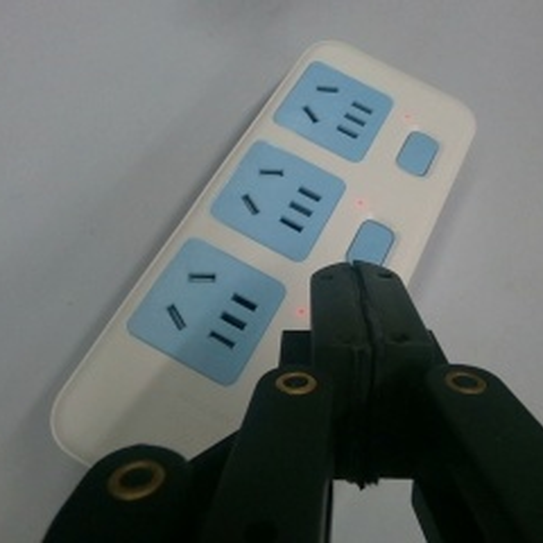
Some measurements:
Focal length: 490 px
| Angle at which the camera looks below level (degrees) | 67 |
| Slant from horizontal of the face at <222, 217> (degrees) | 2 |
